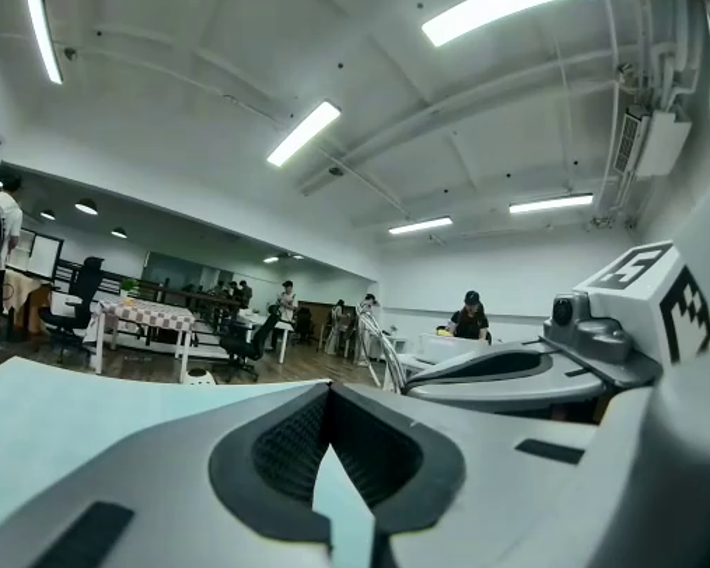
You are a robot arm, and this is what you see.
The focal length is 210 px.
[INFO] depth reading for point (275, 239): 356 cm
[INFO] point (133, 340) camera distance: 202 cm
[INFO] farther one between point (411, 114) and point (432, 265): point (432, 265)
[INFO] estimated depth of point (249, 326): 291 cm
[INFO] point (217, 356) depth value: 271 cm
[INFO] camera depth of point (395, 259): 537 cm
